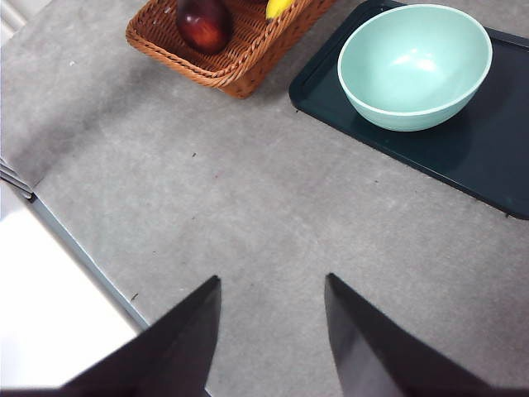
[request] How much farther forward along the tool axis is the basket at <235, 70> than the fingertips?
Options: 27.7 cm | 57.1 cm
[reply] 27.7 cm
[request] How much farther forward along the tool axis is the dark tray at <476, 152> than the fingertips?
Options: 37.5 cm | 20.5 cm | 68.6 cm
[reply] 20.5 cm
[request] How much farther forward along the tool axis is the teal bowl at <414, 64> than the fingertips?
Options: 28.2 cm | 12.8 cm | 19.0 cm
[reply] 28.2 cm
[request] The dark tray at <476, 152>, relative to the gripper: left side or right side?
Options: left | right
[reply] right
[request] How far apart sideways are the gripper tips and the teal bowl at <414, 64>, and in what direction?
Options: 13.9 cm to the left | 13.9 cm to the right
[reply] 13.9 cm to the right
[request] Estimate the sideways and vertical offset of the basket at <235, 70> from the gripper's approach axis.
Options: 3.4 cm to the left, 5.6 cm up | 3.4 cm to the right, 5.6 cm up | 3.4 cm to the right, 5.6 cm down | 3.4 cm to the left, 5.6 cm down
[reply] 3.4 cm to the left, 5.6 cm up
